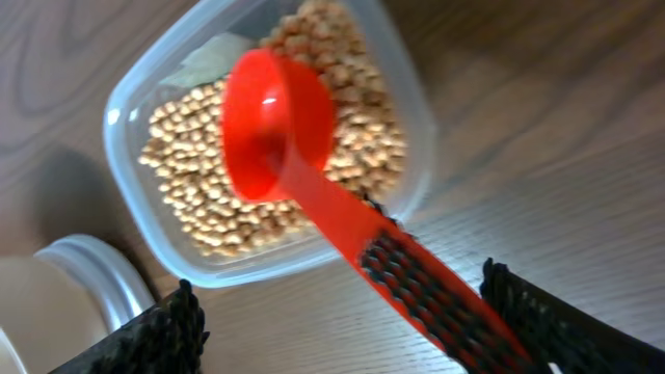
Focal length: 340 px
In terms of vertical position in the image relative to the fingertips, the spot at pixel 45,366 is further down.
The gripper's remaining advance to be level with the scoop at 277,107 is 79 millimetres.
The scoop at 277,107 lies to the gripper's left.
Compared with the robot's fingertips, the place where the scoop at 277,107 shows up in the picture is higher.
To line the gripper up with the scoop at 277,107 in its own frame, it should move 23 millimetres to the left and 40 millimetres up.
